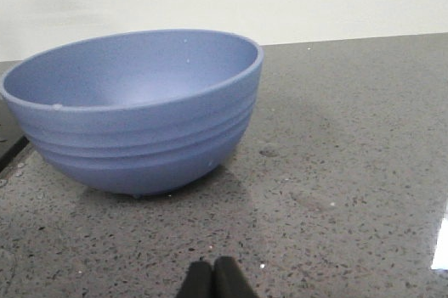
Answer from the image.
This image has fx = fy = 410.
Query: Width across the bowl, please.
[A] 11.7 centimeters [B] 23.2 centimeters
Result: A
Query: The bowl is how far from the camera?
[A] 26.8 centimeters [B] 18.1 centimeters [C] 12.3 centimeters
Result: B
